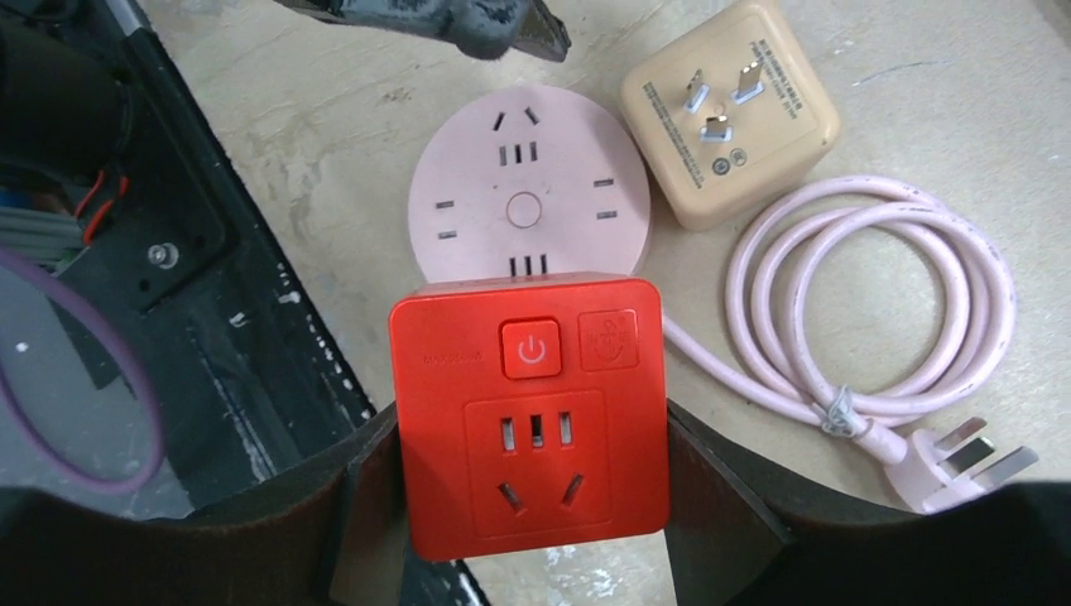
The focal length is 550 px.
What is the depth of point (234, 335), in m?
0.28
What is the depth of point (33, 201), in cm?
27.6
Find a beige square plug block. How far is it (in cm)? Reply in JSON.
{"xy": [728, 106], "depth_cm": 17.4}
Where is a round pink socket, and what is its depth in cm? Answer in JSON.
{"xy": [531, 203], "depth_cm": 22.0}
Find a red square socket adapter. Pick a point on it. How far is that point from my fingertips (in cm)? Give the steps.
Where the fingertips would meet: pixel (538, 408), depth ≈ 14.8 cm
Red square socket adapter: pixel (528, 409), depth ≈ 11.9 cm
Forward = object depth - fingertip depth = 11.9 - 14.8 = -2.9 cm
Right of the fingertips ≈ -0.2 cm
Down from the fingertips ≈ -0.5 cm
Total distance = √(forward² + right² + down²) = √((-2.9)² + (-0.2)² + (-0.5)²) = 2.9 cm
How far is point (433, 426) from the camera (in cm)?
11.8
